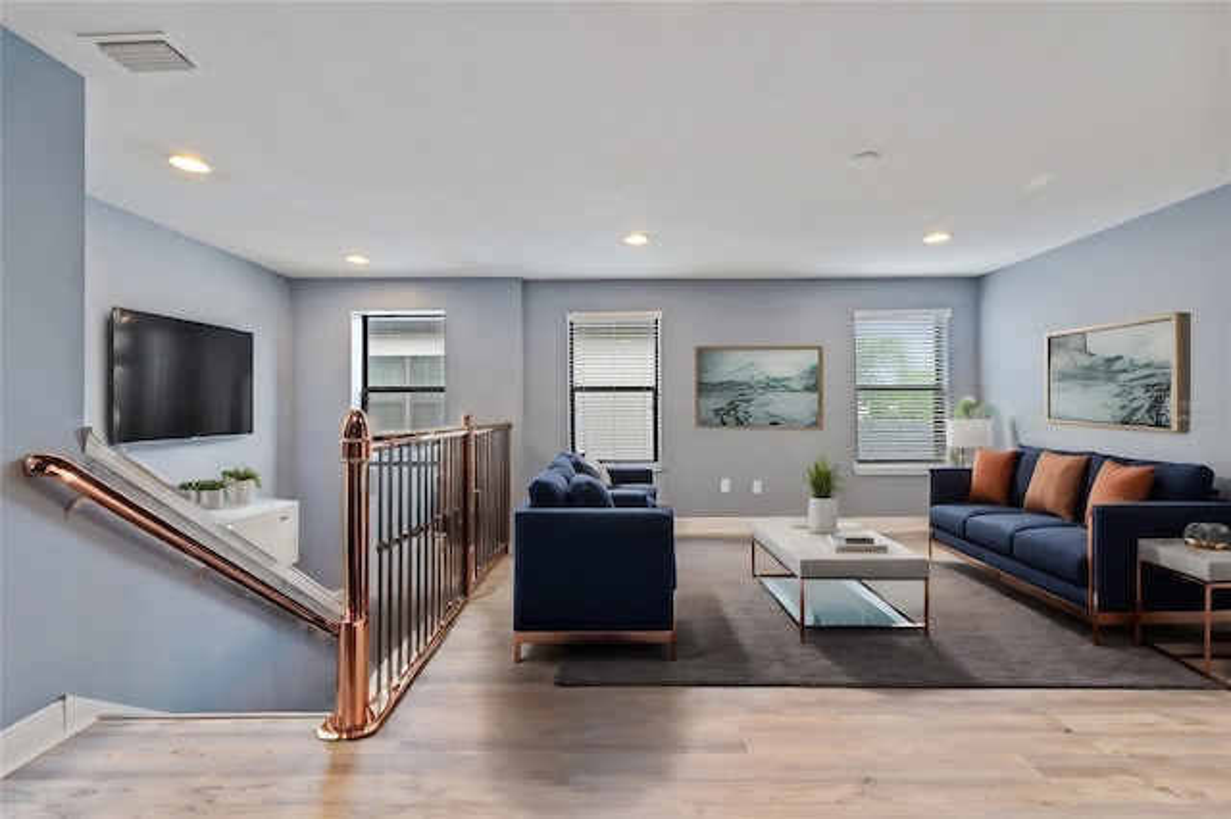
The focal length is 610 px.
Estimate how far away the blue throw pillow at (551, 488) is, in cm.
306.7
